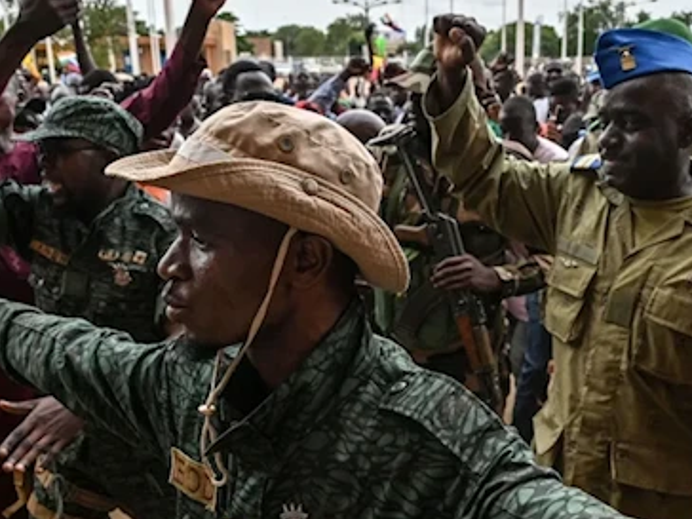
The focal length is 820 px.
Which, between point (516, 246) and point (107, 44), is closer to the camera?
point (516, 246)

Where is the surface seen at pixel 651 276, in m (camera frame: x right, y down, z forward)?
(0.90, 0.05, 2.35)

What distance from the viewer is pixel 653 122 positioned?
93.2 inches

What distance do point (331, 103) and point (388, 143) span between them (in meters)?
5.87

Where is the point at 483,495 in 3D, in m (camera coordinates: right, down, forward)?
(0.22, 0.38, 1.30)

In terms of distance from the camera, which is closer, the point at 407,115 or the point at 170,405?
the point at 170,405

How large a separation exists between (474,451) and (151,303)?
1.93m

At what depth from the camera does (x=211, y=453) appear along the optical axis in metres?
1.55

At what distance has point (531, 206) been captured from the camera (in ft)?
9.33

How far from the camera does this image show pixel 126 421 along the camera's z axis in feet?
6.41

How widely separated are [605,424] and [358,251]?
1324 mm

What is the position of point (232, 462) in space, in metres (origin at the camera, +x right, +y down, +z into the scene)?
(-0.22, 0.39, 1.59)

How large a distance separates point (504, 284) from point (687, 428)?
4.29 ft

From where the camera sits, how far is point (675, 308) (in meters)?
2.28

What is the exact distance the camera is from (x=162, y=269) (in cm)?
152

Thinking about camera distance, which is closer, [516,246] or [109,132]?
[109,132]

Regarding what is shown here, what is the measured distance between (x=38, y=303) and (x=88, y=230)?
0.39 metres

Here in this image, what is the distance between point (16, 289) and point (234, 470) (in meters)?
2.31

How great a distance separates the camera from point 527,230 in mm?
2890

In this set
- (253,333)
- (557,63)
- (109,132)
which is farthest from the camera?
(557,63)

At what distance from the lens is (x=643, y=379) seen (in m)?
2.39

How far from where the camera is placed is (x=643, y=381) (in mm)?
2384

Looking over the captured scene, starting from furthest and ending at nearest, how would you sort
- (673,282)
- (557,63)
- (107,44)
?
(107,44), (557,63), (673,282)
